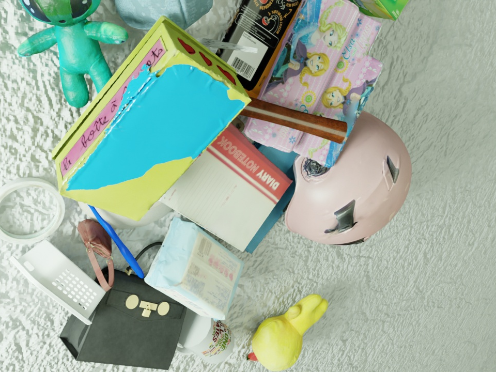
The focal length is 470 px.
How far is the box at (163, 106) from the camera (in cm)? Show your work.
Endpoints: (206, 47), (80, 202)
True span ≈ 23.2 cm
Span in pixels = √((206 - 80)² + (202 - 47)²) = 200 px
Distance from the camera = focal length × true span / span in pixels = 470 × 23.2 / 200 = 54.5 cm
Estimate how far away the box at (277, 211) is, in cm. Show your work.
Endpoints: (260, 144), (251, 253)
True span ≈ 19.0 cm
Span in pixels = √((260 - 251)² + (253 - 144)²) = 109 px
Distance from the camera = focal length × true span / span in pixels = 470 × 19.0 / 109 = 81.9 cm
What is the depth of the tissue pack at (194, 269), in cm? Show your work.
Endpoints: (157, 251), (236, 287)
True span ≈ 14.2 cm
Span in pixels = √((236 - 157)² + (287 - 251)²) = 87 px
Distance from the camera = focal length × true span / span in pixels = 470 × 14.2 / 87 = 76.7 cm
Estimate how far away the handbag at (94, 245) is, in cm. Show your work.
Endpoints: (85, 219), (112, 287)
True span ≈ 9.9 cm
Span in pixels = √((112 - 85)² + (287 - 219)²) = 73 px
Distance from the camera = focal length × true span / span in pixels = 470 × 9.9 / 73 = 63.7 cm
